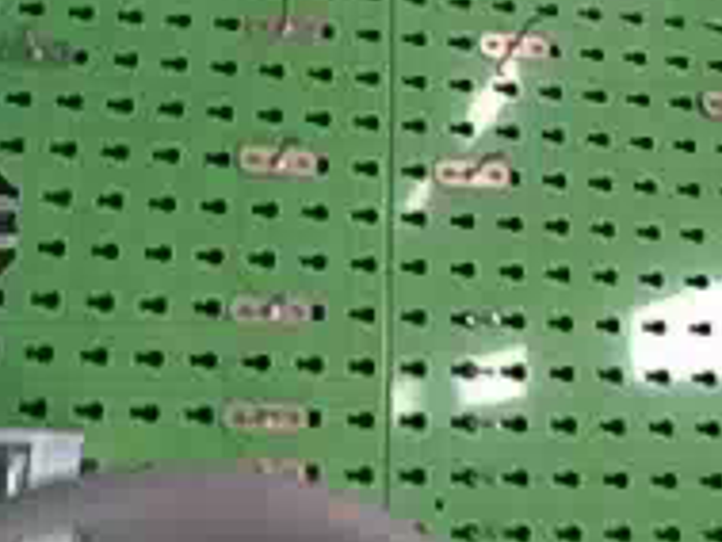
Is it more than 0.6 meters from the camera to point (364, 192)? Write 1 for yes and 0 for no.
1
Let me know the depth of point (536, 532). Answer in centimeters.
~78.8 centimeters
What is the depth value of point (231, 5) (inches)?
~33.4 inches
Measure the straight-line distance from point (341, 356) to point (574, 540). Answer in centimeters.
~28.2 centimeters
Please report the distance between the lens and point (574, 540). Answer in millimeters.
~804 millimeters
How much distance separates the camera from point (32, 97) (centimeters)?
~80.0 centimeters
